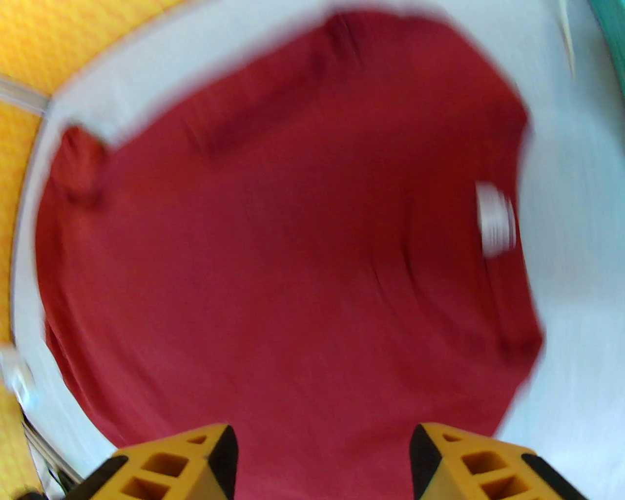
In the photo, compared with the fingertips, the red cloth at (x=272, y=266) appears higher.
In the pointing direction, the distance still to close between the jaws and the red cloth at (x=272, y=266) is 140 mm.
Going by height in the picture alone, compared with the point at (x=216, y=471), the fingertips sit higher.
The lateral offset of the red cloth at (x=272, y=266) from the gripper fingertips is 30 mm left.
